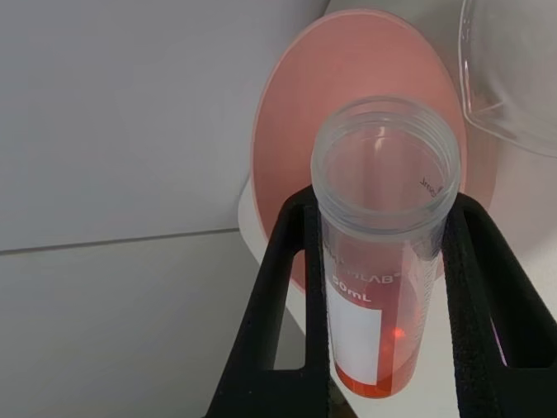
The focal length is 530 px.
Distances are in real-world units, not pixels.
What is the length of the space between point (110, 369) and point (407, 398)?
33.6 centimetres

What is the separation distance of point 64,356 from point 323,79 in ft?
1.16

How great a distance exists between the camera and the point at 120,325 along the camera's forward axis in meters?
0.51

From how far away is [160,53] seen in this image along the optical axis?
33.6 centimetres

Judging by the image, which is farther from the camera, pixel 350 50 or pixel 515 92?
pixel 350 50

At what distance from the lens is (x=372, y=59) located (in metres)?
0.29

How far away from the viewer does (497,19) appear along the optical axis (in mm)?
175

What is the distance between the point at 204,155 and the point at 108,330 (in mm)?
202

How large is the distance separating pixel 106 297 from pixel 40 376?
10.2cm

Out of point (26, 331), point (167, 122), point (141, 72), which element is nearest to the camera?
point (141, 72)

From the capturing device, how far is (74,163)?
1.186 feet

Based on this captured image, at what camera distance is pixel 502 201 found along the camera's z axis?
27.6cm

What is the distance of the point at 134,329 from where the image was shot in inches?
20.73

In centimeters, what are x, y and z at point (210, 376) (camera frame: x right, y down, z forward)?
(-8.5, 21.6, 69.5)

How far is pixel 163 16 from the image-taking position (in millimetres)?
321

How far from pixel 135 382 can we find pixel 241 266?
187 mm

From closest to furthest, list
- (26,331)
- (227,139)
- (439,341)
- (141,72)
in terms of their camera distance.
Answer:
1. (439,341)
2. (141,72)
3. (227,139)
4. (26,331)

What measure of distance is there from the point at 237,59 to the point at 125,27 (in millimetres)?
80

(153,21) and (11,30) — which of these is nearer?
(11,30)

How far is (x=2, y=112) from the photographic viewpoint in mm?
314

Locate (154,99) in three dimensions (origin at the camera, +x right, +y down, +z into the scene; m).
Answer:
(-0.079, -0.071, 0.358)

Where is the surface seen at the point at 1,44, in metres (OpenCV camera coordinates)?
(-0.139, -0.083, 0.289)

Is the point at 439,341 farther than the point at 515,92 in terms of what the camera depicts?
Yes
